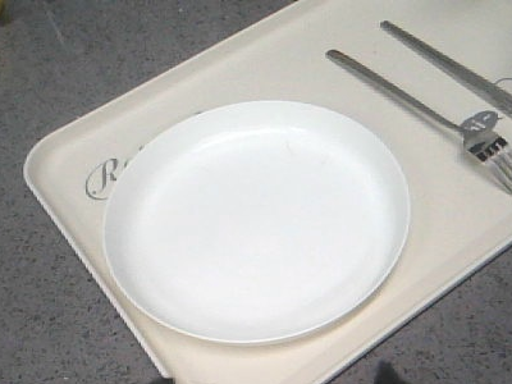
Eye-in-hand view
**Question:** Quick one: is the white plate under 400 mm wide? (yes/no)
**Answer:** yes

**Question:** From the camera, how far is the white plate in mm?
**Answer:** It's about 389 mm away.

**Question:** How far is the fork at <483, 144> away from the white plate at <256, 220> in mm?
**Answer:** It's about 147 mm.

